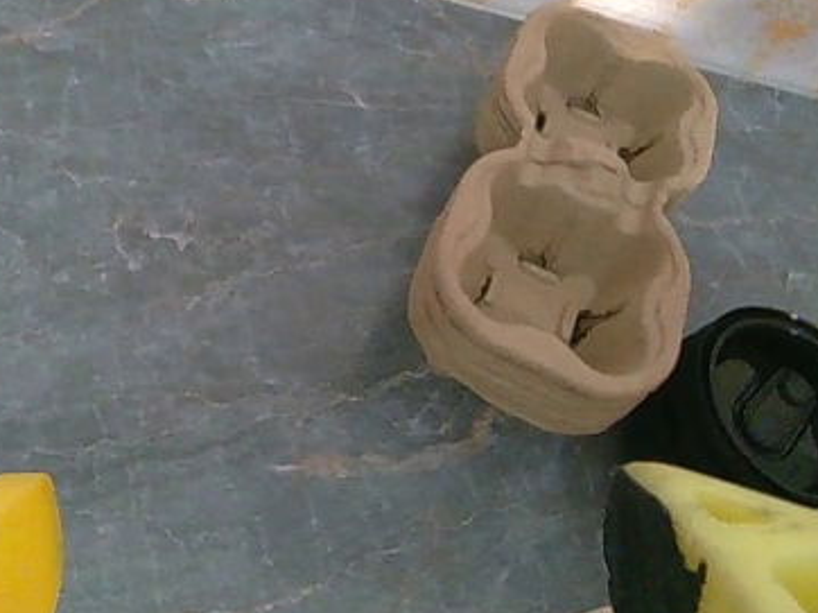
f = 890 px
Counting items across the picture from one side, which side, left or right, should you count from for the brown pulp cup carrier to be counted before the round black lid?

Left

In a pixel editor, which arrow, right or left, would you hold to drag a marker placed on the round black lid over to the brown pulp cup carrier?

Left

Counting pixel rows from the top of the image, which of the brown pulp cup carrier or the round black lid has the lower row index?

The brown pulp cup carrier

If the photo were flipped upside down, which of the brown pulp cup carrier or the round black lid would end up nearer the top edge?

The round black lid

